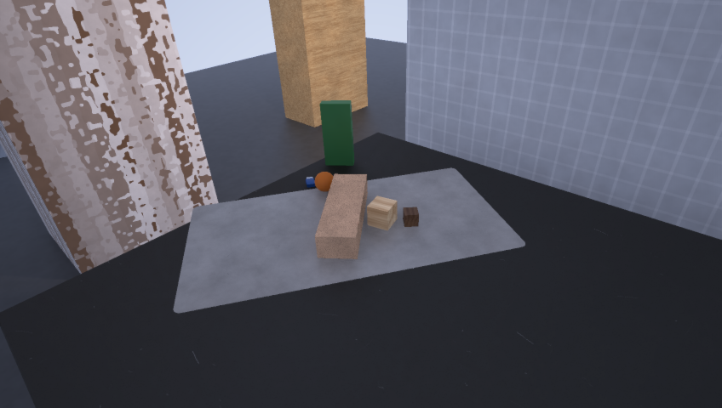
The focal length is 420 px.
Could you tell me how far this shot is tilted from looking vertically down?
58 degrees
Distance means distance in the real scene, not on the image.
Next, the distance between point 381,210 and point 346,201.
6.8 cm
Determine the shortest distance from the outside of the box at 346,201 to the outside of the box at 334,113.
12.7 cm
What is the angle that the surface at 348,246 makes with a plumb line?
0 degrees
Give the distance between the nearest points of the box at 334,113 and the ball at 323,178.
9.5 cm
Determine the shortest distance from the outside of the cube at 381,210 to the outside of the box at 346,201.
0.9 cm
